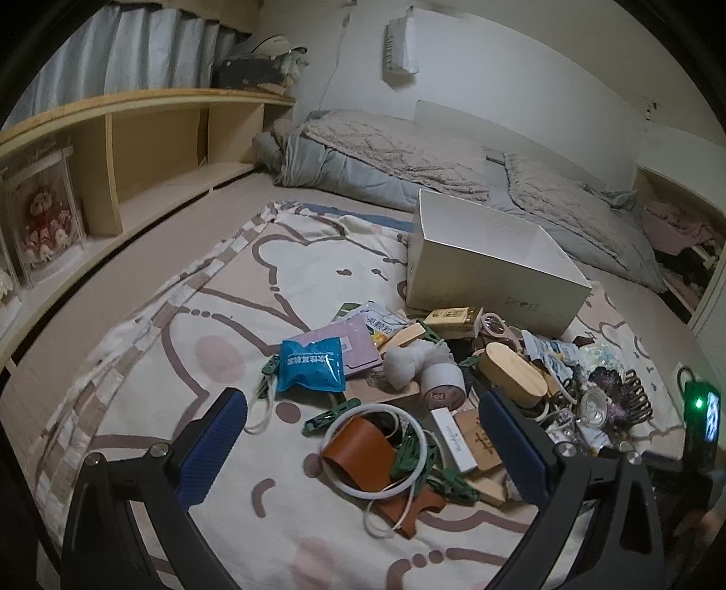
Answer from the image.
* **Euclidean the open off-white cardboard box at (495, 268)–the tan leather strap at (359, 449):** 297 mm
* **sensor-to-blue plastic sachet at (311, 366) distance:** 255 mm
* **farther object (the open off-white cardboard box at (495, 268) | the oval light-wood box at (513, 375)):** The open off-white cardboard box
